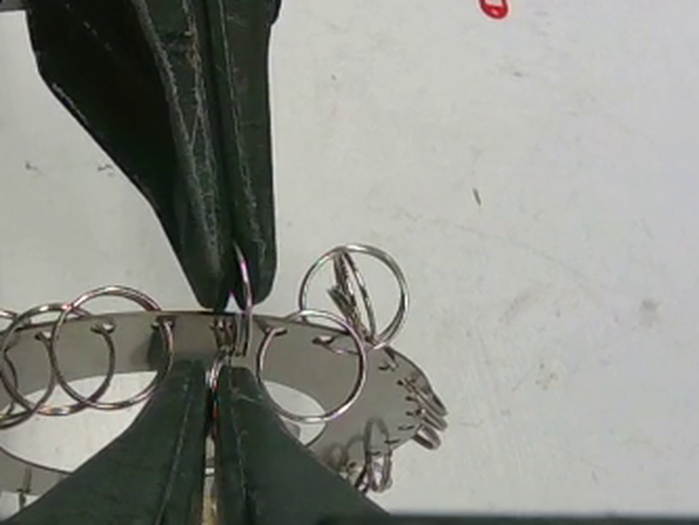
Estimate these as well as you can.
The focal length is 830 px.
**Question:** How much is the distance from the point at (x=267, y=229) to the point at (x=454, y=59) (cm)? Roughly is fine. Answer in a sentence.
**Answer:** The estimated distance from the point at (x=454, y=59) to the point at (x=267, y=229) is 49 cm.

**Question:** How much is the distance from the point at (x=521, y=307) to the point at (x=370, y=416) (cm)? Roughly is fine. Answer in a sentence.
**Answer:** The estimated distance from the point at (x=370, y=416) to the point at (x=521, y=307) is 35 cm.

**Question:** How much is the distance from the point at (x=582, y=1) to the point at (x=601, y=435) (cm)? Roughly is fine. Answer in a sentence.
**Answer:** The estimated distance from the point at (x=601, y=435) to the point at (x=582, y=1) is 36 cm.

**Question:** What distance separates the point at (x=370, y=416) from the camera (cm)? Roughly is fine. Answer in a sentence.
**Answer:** Along the camera's viewing axis, the point at (x=370, y=416) is 18 cm out.

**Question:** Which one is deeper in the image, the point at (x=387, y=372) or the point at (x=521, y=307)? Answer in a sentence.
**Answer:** For the point at (x=521, y=307) versus the point at (x=387, y=372), the deeper object is the point at (x=521, y=307).

